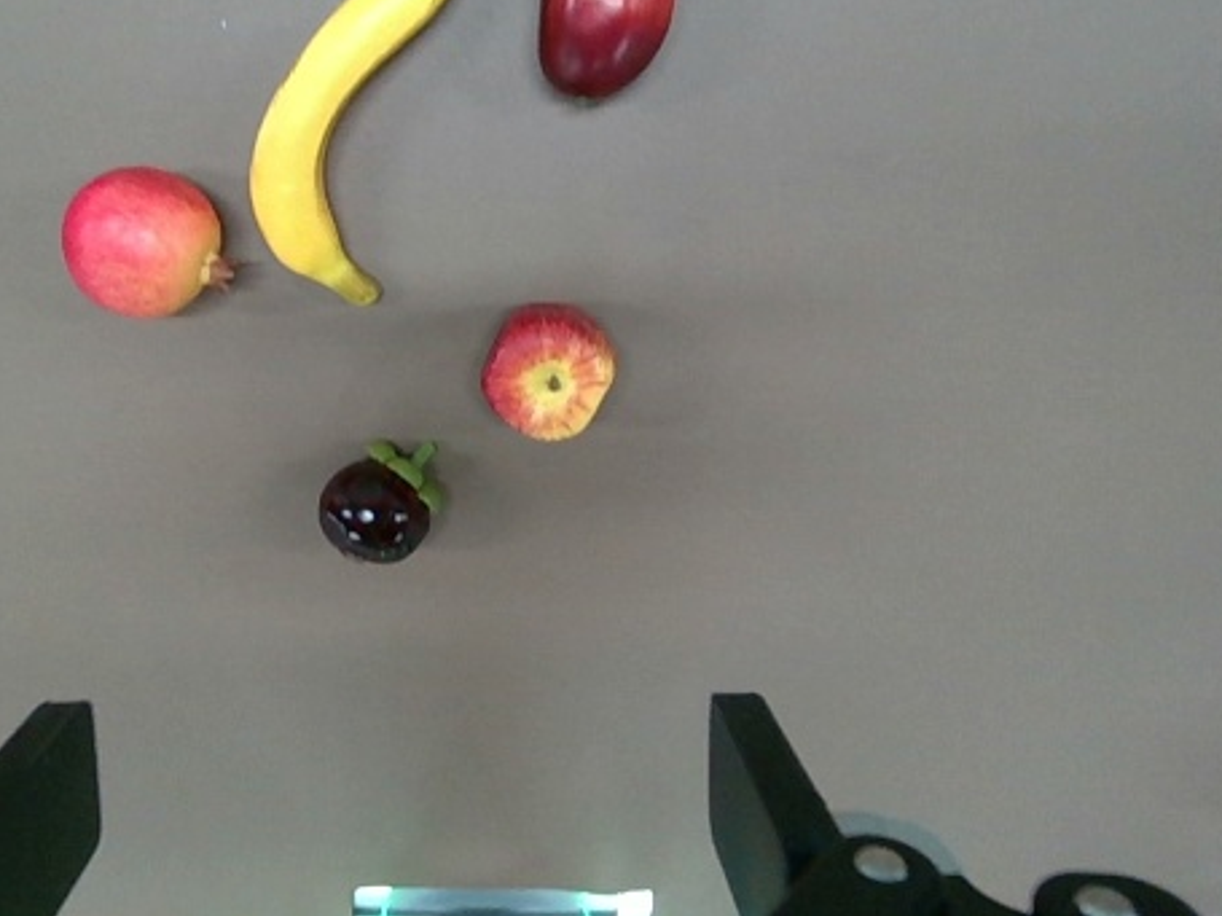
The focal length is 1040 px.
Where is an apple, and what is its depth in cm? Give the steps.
Location: (549, 372)
Opposite edges: (519, 427), (578, 310)
Span in the image = sqrt((578 - 519)**2 + (427 - 310)**2) = 131 px
Physical span ~ 6.8 cm
Depth = focal length * physical span / span in the image = 1040 * 6.8 / 131 = 54.0 cm
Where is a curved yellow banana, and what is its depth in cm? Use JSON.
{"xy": [393, 6], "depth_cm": 50.8}
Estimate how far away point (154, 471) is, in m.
0.612
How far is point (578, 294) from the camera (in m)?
0.575
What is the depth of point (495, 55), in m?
0.544
